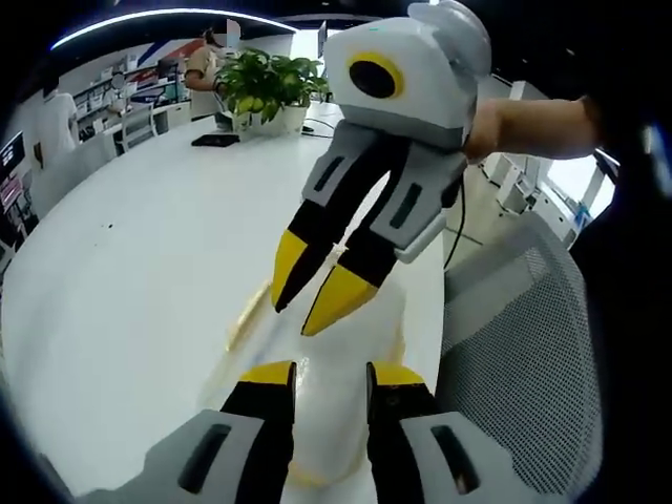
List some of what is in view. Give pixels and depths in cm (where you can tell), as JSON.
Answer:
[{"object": "grey mesh chair", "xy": [515, 357]}, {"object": "yellow latch", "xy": [250, 312], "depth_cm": 22.1}, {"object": "potted plant", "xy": [263, 79], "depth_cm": 47.0}, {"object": "white counter", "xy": [137, 263]}, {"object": "clear plastic food container", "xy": [336, 378]}]

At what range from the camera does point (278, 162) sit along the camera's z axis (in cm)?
49.4

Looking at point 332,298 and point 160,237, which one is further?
point 160,237

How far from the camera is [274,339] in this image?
0.207 meters

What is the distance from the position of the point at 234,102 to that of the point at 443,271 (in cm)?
76.6

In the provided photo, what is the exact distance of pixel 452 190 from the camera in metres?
0.100

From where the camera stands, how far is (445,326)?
0.967ft

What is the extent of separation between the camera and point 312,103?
1375 millimetres

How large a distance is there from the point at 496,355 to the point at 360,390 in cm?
16.4

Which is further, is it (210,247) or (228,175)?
(228,175)

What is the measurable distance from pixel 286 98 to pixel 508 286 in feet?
2.384

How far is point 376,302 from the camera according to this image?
0.847 ft

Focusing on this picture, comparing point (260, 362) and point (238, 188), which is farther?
point (238, 188)

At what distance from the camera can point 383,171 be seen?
0.134 meters

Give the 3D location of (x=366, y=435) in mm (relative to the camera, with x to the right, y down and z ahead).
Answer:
(31, 158, 152)

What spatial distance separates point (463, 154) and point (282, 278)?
4.81 inches

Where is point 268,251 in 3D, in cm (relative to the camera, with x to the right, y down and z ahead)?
(-8.5, -1.0, 28.8)

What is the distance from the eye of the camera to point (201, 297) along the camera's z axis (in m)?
0.221
